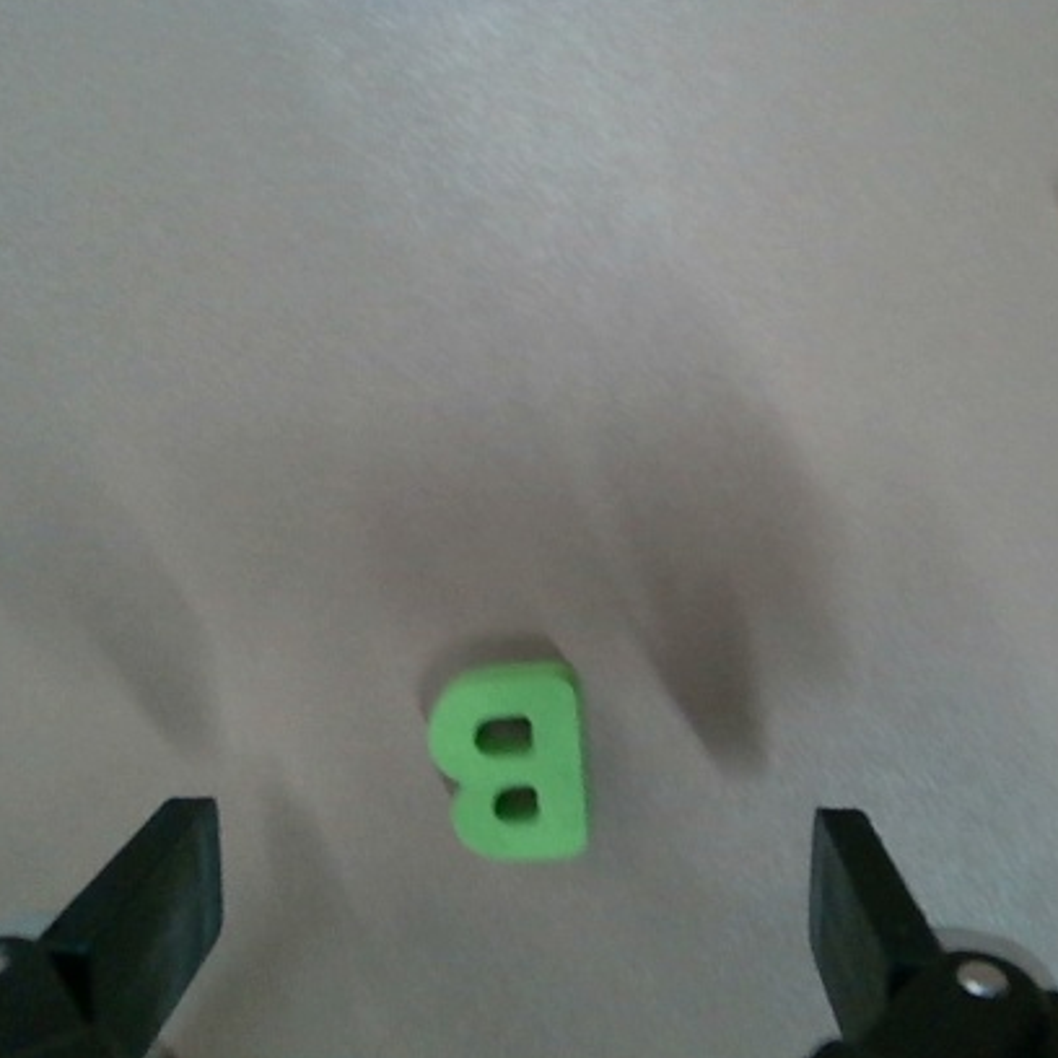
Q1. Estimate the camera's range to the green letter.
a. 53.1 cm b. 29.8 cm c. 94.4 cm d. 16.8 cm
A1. d

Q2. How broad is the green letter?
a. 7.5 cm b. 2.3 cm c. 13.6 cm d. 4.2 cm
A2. b

